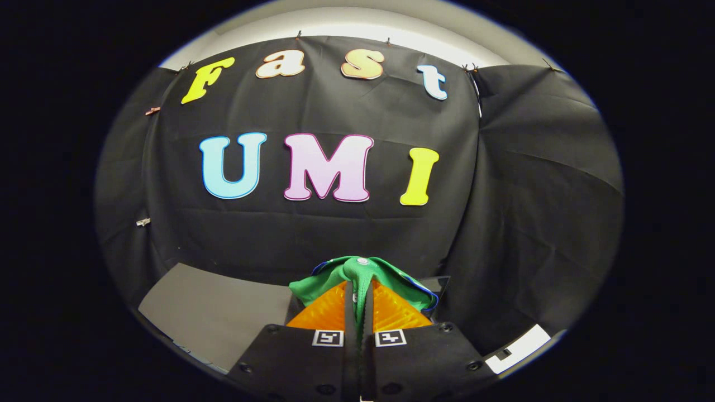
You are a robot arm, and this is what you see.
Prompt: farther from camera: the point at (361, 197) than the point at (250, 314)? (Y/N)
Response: Y.

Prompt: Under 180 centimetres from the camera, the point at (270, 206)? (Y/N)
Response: Y.

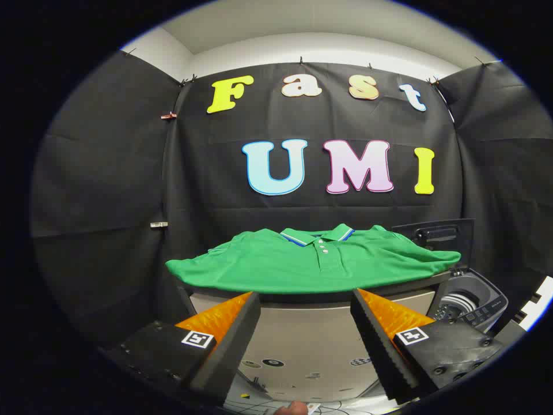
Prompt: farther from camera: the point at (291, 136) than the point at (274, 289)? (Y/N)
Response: Y.

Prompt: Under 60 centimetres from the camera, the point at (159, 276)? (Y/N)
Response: N.

